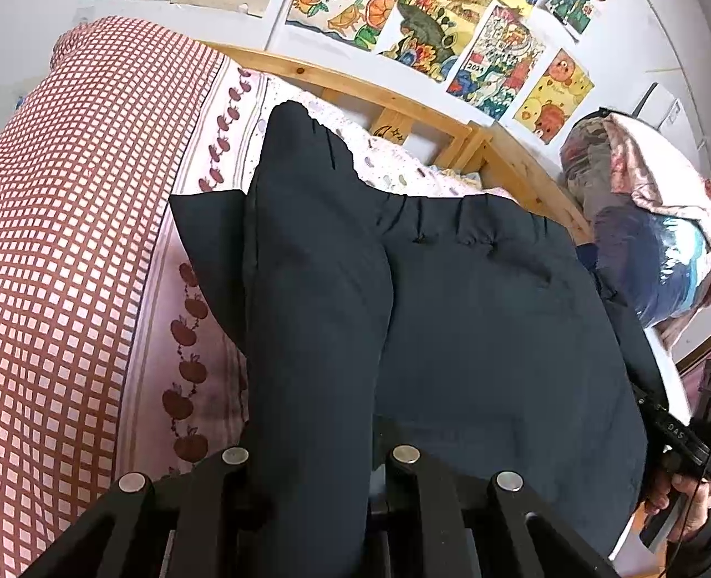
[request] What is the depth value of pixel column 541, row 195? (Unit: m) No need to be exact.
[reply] 0.84 metres
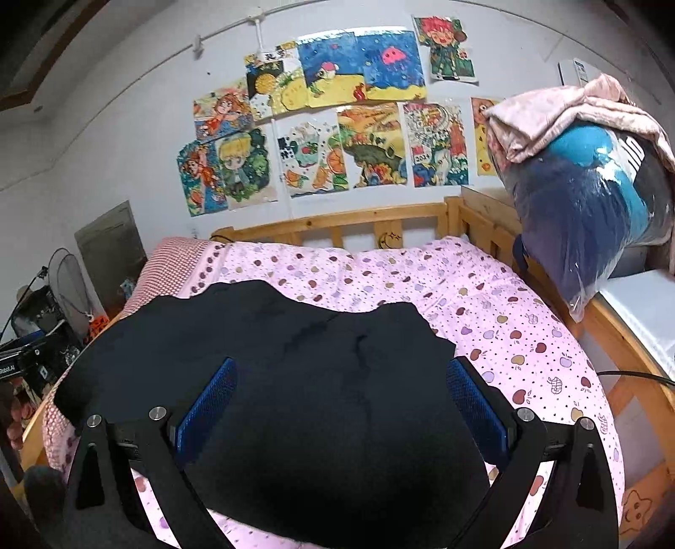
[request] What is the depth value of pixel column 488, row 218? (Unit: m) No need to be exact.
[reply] 0.74 metres
